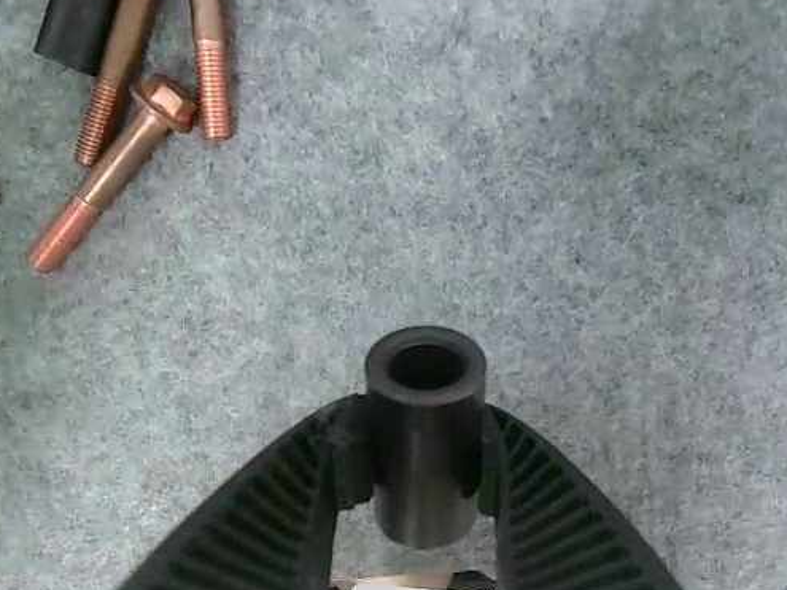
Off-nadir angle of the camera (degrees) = 8 degrees
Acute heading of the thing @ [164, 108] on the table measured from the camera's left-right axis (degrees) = 44 degrees
